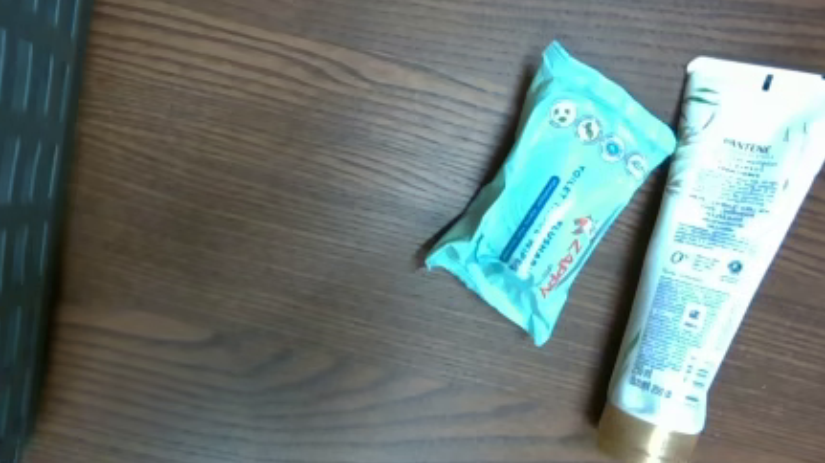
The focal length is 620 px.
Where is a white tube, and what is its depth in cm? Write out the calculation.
Location: (764, 113)
Opposite edges: (602, 450), (779, 70)
Size in pixels = √((779 − 602)² + (450 − 70)²) = 419 px
Real size ≈ 21.7 cm
Depth = focal length × real size / size in pixels = 620 × 21.7 / 419 = 32.1 cm
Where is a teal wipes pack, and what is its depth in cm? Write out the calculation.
Location: (594, 142)
Opposite edges: (479, 296), (619, 86)
Size in pixels = √((619 − 479)² + (296 − 86)²) = 252 px
Real size ≈ 12.5 cm
Depth = focal length × real size / size in pixels = 620 × 12.5 / 252 = 30.8 cm
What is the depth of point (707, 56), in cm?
32.6
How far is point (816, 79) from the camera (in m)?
0.31
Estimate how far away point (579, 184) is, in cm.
30.4
